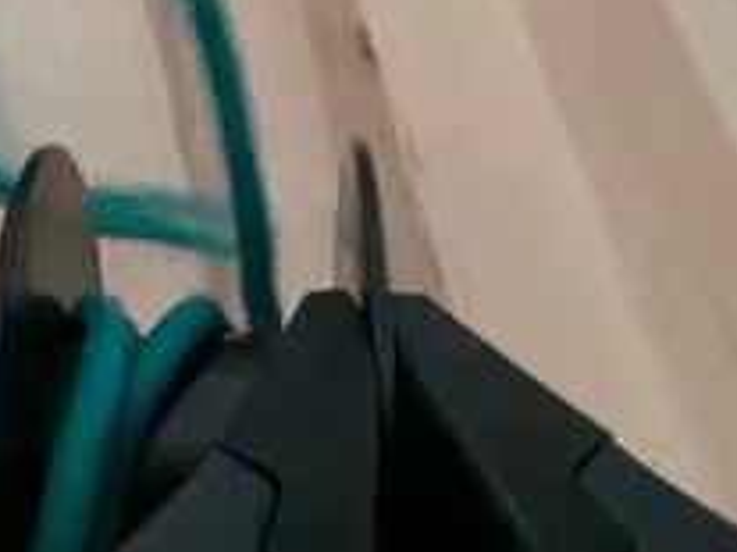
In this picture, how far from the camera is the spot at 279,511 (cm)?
about 6.7 centimeters
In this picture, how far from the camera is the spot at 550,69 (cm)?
about 32.2 centimeters
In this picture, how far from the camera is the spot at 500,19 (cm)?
about 33.0 centimeters
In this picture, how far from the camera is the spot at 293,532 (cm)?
about 6.4 centimeters
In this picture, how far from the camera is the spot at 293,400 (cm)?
about 8.1 centimeters
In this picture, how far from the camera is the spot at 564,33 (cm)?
about 32.9 centimeters
